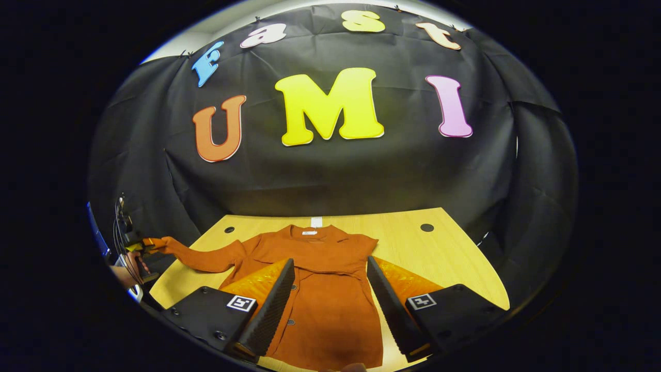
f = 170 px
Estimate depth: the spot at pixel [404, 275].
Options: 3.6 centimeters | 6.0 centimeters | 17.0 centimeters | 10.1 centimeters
10.1 centimeters
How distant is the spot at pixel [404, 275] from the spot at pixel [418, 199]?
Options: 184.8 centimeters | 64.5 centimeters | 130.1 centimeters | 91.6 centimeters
64.5 centimeters
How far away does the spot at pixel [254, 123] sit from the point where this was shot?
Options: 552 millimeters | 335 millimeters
552 millimeters
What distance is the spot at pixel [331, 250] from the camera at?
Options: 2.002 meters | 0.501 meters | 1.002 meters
0.501 meters
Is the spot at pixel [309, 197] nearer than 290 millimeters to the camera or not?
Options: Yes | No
No
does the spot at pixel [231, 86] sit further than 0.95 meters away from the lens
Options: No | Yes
No
